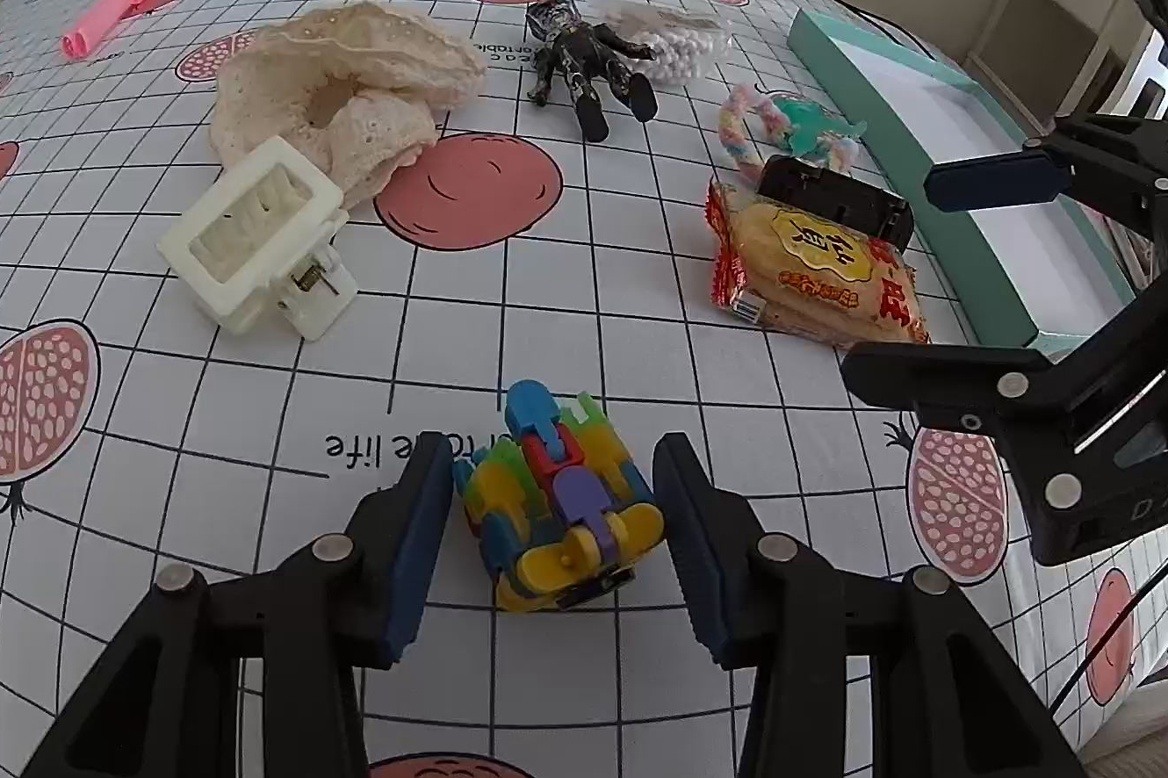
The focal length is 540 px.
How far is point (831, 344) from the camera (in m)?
0.174
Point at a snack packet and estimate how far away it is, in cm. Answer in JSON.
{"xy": [796, 273], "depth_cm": 15.9}
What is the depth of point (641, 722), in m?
0.098
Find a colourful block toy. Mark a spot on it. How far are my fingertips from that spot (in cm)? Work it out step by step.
Where the fingertips would meet: pixel (547, 450), depth ≈ 13.1 cm
Colourful block toy: pixel (562, 511), depth ≈ 9.2 cm
Ahead = object depth - fingertip depth = 9.2 - 13.1 = -3.9 cm
Right of the fingertips ≈ 0.3 cm
Down from the fingertips ≈ 0.1 cm
Distance = √(ahead² + right² + down²) = √((-3.9)² + 0.3² + 0.1²) = 3.9 cm
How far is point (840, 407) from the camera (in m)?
0.160
